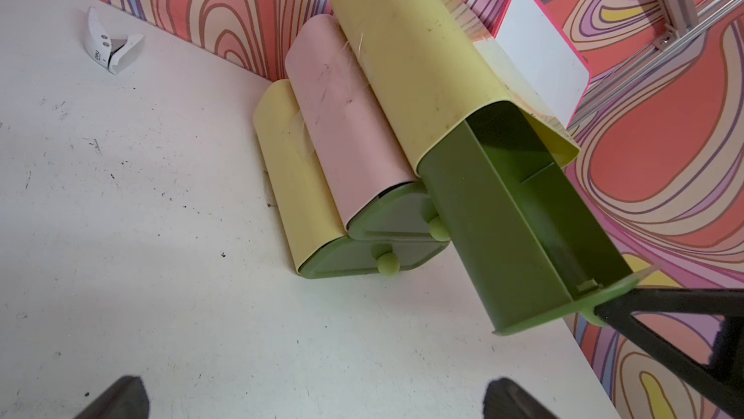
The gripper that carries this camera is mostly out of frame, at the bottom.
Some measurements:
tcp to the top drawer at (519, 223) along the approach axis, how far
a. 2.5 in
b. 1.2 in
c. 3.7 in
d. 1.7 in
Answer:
c
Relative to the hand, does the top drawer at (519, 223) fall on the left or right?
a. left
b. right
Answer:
b
